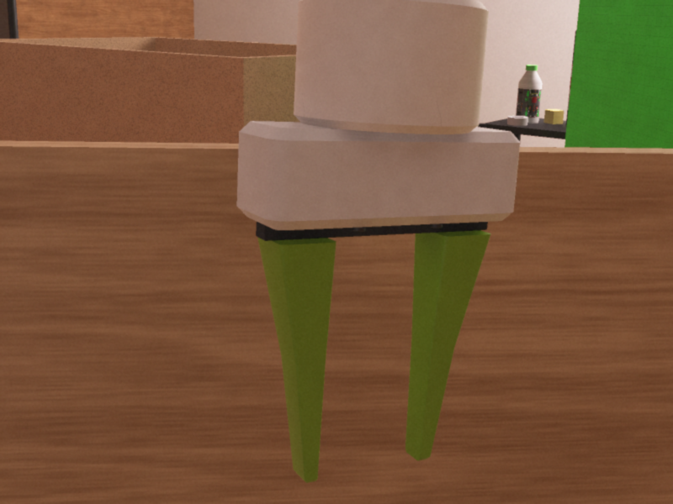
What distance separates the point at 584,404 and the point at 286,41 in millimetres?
4680

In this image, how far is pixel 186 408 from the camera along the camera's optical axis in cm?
52.4

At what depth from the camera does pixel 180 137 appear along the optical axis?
2.669 ft

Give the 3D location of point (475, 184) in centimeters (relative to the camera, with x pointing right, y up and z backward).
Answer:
(5.3, 2.6, -32.4)

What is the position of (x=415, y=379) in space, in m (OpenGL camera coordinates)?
(0.033, -0.053, -0.357)

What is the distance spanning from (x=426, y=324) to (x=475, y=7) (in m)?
0.127

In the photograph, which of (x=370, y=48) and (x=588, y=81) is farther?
(x=588, y=81)

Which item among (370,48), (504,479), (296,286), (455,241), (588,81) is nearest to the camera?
(370,48)

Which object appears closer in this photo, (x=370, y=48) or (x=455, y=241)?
(x=370, y=48)

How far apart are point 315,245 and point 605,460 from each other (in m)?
0.350

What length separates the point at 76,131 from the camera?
2.922 ft

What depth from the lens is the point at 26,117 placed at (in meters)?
0.930

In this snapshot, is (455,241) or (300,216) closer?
(300,216)

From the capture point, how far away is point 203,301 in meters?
0.506

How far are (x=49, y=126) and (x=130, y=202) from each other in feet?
1.574

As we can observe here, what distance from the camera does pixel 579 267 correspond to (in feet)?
1.725

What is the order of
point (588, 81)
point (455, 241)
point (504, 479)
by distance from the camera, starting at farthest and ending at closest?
point (588, 81), point (504, 479), point (455, 241)

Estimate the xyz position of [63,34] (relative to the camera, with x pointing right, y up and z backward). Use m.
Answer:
(-1.480, 1.179, -4.608)

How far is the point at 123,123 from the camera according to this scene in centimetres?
85.1

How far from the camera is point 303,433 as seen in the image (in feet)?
1.071

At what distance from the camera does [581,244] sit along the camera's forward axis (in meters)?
0.522

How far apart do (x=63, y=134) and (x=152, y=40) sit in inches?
13.05

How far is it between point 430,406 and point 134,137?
57.8cm
